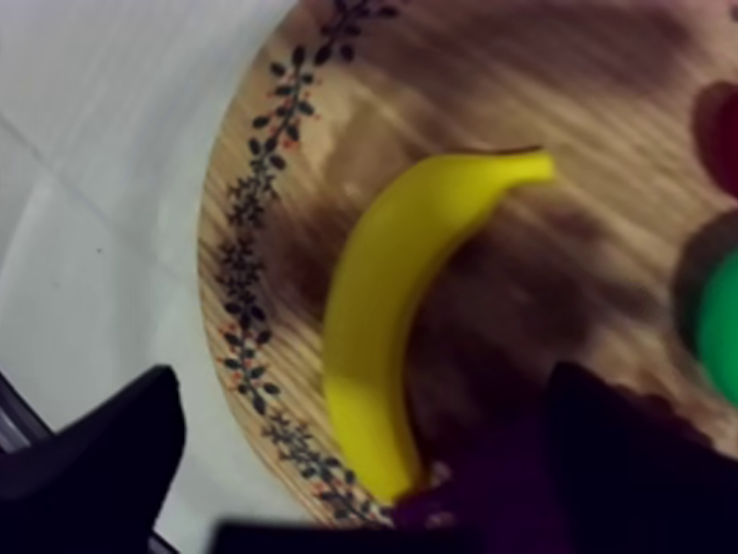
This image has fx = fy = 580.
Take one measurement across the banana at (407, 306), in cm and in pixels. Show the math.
Real size ≈ 12.0 cm
Endpoints: (343, 455), (473, 155)
Size in pixels = √((473 − 343)² + (455 − 155)²) = 327 px
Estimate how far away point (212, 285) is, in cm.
23.5
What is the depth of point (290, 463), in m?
0.24
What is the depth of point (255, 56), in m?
0.23
